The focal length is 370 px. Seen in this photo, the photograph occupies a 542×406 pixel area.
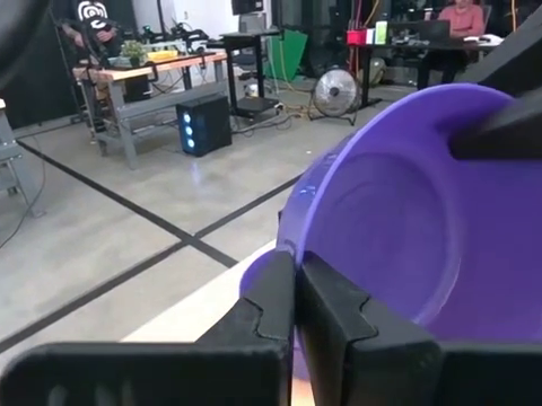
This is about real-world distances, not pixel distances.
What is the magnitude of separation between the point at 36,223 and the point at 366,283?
9.771ft

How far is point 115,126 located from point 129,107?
345mm

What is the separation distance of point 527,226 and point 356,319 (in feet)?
0.400

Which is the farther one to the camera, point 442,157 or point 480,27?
point 480,27

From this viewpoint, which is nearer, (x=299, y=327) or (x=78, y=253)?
(x=299, y=327)

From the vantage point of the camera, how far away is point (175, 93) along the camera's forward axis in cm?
359.0

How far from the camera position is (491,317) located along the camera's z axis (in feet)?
0.508

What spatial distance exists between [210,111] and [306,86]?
7.269 feet

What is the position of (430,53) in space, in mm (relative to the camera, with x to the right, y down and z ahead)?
(1543, -1447, 3561)

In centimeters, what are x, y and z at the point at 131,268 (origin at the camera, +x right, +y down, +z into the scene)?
(-79.6, 37.6, 205.8)

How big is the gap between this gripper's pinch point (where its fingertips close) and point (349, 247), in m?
0.053

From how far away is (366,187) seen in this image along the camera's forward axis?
5.99 inches

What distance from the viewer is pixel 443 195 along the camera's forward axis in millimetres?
159

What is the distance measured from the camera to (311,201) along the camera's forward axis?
0.342 feet

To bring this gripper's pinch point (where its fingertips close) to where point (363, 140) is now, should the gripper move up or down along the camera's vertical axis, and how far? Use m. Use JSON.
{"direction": "up", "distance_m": 0.044}

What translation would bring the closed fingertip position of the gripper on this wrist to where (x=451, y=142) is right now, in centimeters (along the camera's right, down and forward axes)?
(6.3, -4.4, 3.5)

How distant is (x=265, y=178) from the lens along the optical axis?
2.984m

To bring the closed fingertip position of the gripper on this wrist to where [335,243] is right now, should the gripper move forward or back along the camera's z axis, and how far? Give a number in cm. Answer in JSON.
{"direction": "forward", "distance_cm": 4.3}

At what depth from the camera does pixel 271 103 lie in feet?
14.455

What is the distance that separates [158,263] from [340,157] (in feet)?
6.946

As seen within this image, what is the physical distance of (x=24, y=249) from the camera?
7.547 feet

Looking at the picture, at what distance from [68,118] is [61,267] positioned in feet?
10.224

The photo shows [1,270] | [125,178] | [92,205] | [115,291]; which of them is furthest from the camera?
[125,178]

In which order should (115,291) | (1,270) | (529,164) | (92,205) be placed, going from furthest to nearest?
1. (92,205)
2. (1,270)
3. (115,291)
4. (529,164)

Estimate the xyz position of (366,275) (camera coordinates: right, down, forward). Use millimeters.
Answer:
(42, 32, 160)

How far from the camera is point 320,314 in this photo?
76 millimetres

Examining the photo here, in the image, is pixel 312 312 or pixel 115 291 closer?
pixel 312 312
